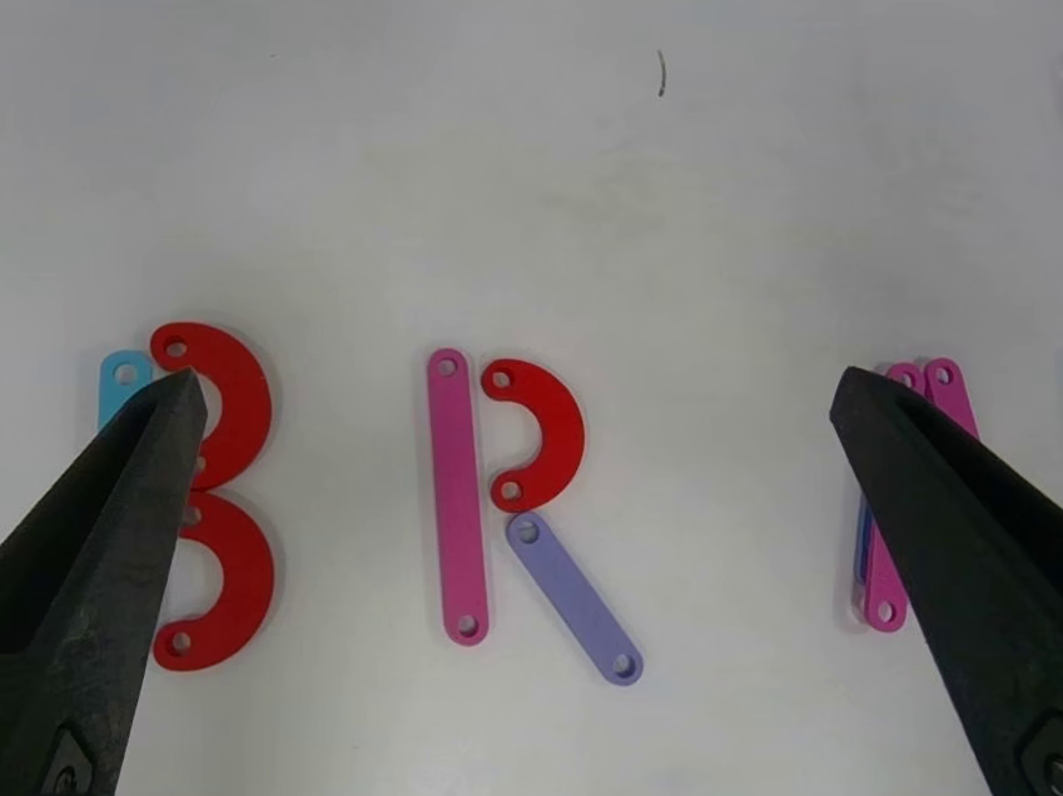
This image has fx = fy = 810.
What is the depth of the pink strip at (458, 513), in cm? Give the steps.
Real span: about 13.0 cm
Opposite edges: (447, 348), (467, 645)
Span in the image = sqrt((467 - 447)^2 + (645 - 348)^2) = 298 px
Distance = focal length * real span / span in the image = 810 * 13.0 / 298 = 35.3 cm
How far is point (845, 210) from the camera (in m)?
0.42
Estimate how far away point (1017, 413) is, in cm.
41.2
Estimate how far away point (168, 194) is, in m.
0.36
